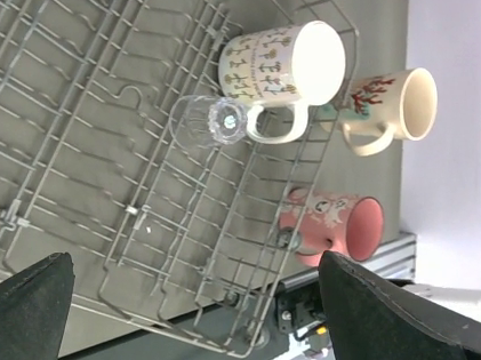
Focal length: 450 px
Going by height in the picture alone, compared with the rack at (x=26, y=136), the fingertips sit lower.
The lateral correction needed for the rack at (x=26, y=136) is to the left.
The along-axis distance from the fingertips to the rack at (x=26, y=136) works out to 0.238 metres.
